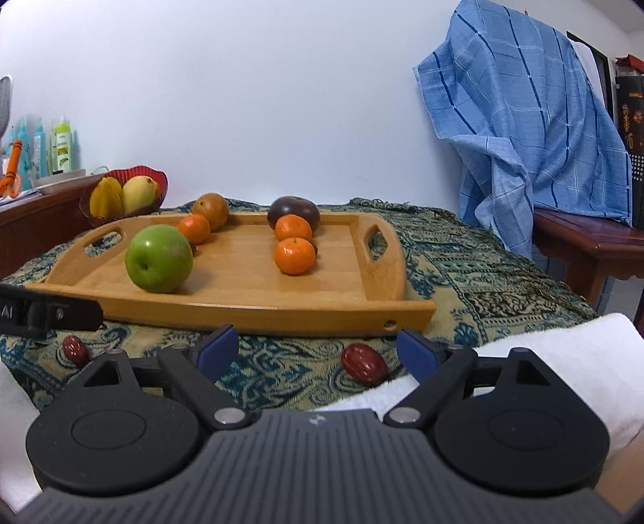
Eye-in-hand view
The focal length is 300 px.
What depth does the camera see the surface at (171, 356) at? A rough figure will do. 8 cm
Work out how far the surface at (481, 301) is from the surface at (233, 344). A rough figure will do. 23 cm
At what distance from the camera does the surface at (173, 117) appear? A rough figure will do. 70 cm
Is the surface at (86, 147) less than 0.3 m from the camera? no
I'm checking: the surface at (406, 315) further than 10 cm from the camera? yes
